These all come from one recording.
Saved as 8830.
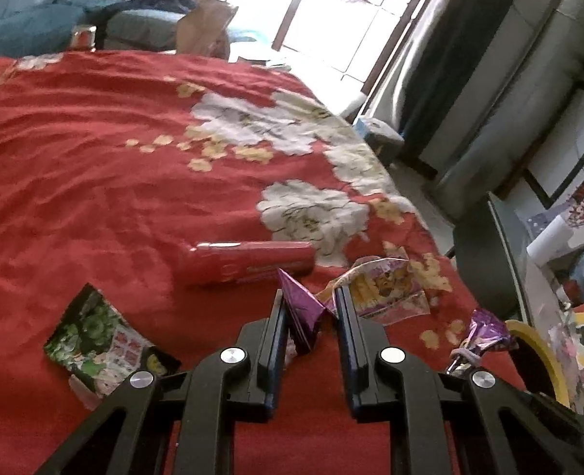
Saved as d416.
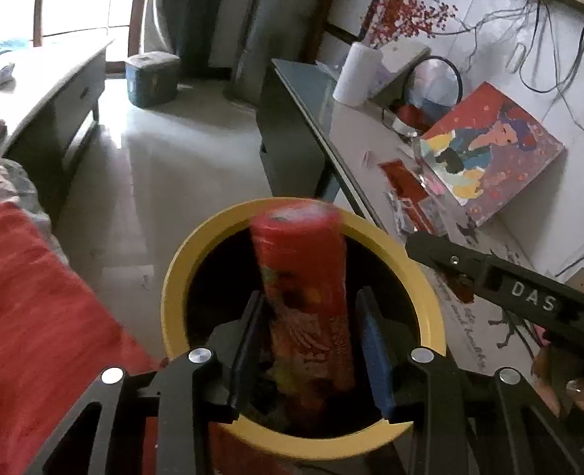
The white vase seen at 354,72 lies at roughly 74 cm from the camera.
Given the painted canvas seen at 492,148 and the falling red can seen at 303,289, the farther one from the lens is the painted canvas.
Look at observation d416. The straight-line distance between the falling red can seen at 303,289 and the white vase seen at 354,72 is 82 cm.
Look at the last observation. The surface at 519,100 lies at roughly 51 cm from the camera.
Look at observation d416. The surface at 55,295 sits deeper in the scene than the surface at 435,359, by 6 cm.
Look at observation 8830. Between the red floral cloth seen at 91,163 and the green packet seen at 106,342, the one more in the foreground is the green packet.
